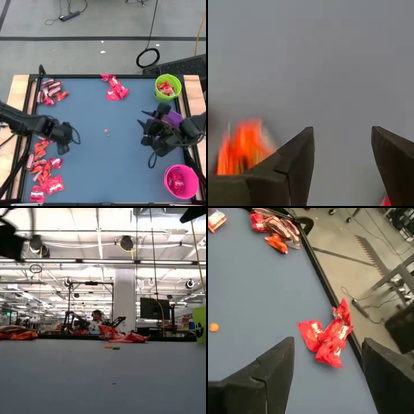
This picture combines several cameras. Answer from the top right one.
(1) how far left or right do the fingers have to go to be in line with the candy at (x=240, y=148)
Report lengths in cm.
Solution: Left by 8.2 centimeters
(2) In gripper-forward terms, how far away is the candy at (x=240, y=148) from the tips in cm?
Solution: Approx. 3.8 centimeters
(3) From the camera's perspective on the wrist, up or down to point at the candy at (x=240, y=148)?
Solution: Down
